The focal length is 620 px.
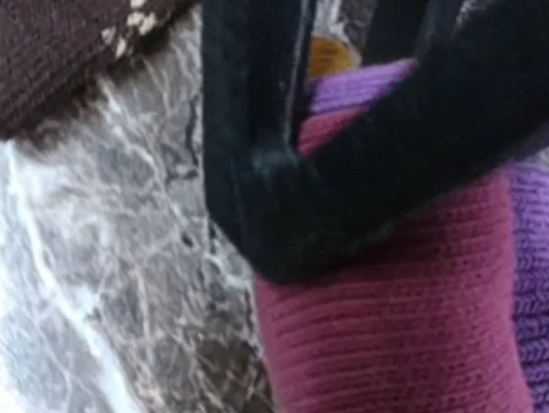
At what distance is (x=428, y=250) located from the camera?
0.07m

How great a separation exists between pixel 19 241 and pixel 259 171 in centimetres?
4.9

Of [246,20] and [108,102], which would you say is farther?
[108,102]

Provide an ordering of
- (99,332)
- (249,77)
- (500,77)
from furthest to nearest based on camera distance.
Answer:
(99,332) → (249,77) → (500,77)

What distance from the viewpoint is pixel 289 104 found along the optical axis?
0.208 ft

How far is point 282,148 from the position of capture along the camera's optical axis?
65mm

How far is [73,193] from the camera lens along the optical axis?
0.314 ft

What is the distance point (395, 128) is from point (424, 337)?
0.091 feet

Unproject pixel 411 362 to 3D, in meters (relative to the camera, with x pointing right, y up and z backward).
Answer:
(0.015, -0.017, -0.066)

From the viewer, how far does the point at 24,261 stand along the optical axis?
9.4 centimetres

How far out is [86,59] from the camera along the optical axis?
0.312 ft

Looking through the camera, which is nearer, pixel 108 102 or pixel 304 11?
pixel 304 11

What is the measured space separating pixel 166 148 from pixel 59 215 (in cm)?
2.0

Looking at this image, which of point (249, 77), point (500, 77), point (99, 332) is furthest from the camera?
point (99, 332)

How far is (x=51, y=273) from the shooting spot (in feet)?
0.31

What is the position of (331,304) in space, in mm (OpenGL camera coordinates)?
(6, -11, -69)

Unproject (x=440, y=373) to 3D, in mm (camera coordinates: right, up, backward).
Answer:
(18, -19, -66)

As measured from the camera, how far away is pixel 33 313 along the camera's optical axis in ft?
0.31

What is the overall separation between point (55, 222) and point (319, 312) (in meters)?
0.05

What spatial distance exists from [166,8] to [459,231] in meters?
0.06

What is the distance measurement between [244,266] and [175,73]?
0.03 meters

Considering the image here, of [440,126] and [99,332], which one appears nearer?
[440,126]

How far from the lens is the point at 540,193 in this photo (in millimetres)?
93
